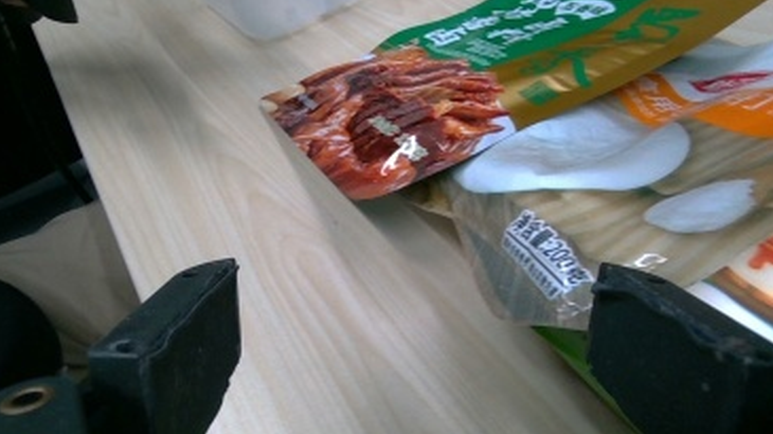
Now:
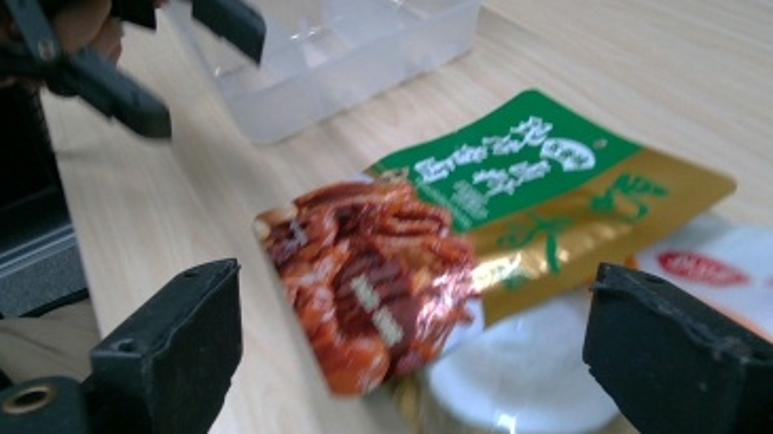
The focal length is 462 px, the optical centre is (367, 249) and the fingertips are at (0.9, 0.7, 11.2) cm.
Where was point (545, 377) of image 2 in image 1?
[589, 154]
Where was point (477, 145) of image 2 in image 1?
[488, 15]
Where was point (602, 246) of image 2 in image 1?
[635, 61]
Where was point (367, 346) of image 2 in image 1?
[390, 163]
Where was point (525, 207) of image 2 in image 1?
[546, 48]
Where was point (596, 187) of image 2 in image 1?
[619, 25]
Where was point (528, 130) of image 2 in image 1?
out of view
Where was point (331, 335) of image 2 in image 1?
[350, 165]
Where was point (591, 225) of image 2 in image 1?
[620, 49]
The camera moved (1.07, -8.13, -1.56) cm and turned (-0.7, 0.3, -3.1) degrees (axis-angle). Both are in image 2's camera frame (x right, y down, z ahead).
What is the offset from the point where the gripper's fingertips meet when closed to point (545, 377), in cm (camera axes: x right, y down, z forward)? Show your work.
Match in image 1: (589, 154)
Lens distortion: small
Without the rotation = (589, 154) rotated by (0.7, -0.3, 3.1) degrees = (592, 160)
Shift in y = 160 - 377 = -217 px
Pixels from centre = 160 - 249 = -89 px
Depth = (focal length · move down - pixels from centre · move ahead) / shift = (462 · (-8.13) - (-89) · (-1.56)) / (-217) = (-3756.06 - 138.84) / (-217) = -3894.9 / (-217) = 17.9 cm
Right of the camera = (x - centre x) · depth / focal length = (545 - 367) · 17.9 / 462 = 6.9 cm
Down from the camera = (y - centre y) · depth / focal length = (377 - 249) · 17.9 / 462 = 5.0 cm
Offset = (right, down, depth) - fingertips = (6.9, 5.0, 17.9) - (0.9, 0.7, 11.2) = (6.0, 4.3, 6.7) cm
Would the fingertips close on that exact spot? no
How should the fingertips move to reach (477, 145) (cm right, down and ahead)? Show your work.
Match in image 1: (488, 15)
Lens distortion: small
Without the rotation = (488, 15) rotated by (0.7, -0.3, 3.1) degrees = (499, 15)
Shift in y = 15 - 145 = -130 px
Pixels from centre = 15 - 249 = -234 px
Depth = (focal length · move down - pixels from centre · move ahead) / shift = (462 · (-8.13) - (-234) · (-1.56)) / (-130) = (-3756.06 - 365.04) / (-130) = -4121.1 / (-130) = 31.7 cm
Right of the camera = (x - centre x) · depth / focal length = (477 - 367) · 31.7 / 462 = 7.5 cm
Down from the camera = (y - centre y) · depth / focal length = (145 - 249) · 31.7 / 462 = -7.1 cm
Offset = (right, down, depth) - fingertips = (7.5, -7.1, 31.7) - (0.9, 0.7, 11.2) = (6.6, -7.8, 20.5) cm
Would the fingertips close on that exact spot? no
